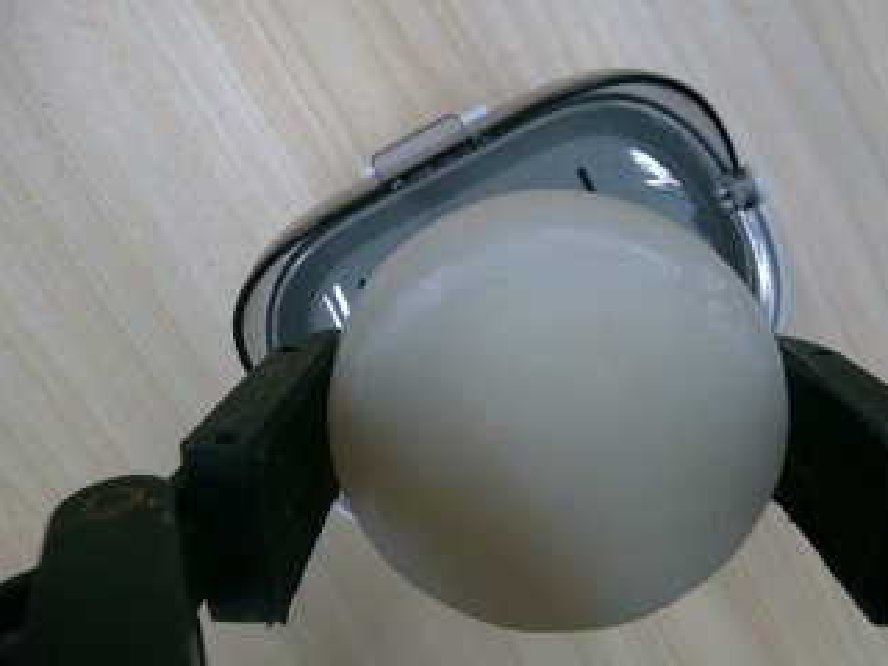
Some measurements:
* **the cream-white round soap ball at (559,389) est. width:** 6 cm.
